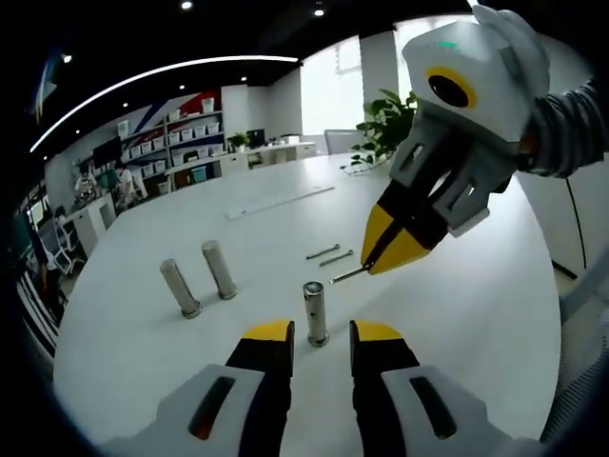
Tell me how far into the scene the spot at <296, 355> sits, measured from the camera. About 14cm.
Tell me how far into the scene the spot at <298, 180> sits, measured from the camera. About 68cm.
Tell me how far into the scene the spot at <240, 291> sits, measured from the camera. About 21cm.
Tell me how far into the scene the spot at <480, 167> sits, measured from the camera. About 9cm.
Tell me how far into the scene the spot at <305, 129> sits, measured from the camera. About 412cm.
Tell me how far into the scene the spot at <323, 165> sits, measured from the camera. About 96cm.
